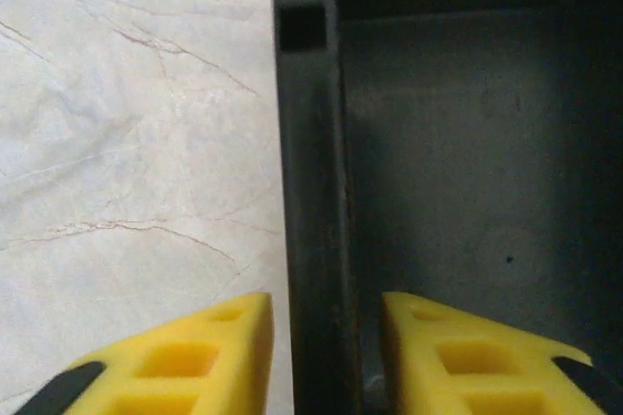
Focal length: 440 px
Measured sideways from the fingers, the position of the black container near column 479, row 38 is 1.9 inches right.
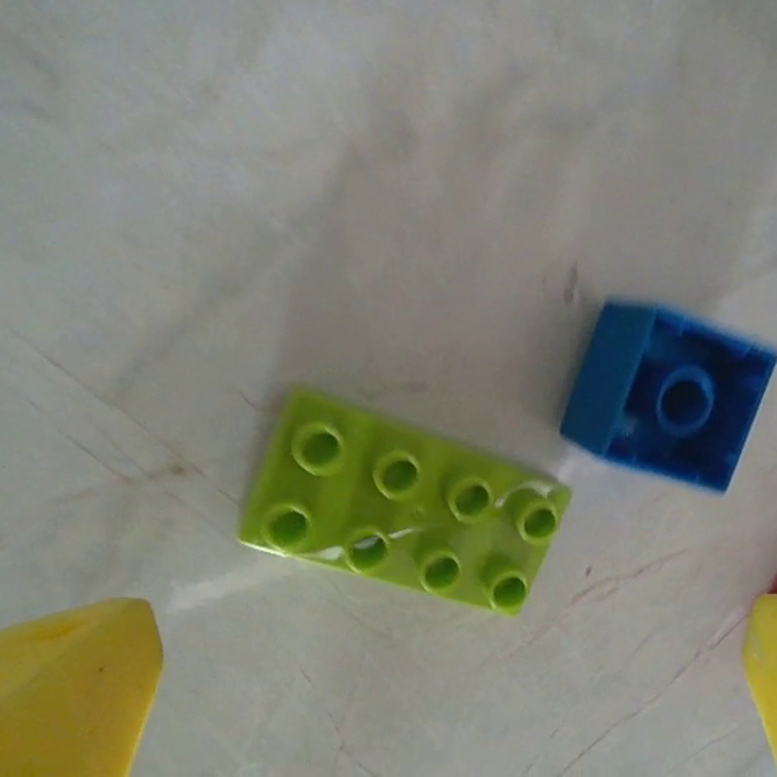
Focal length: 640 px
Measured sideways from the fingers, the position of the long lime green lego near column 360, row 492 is 0.7 inches left.
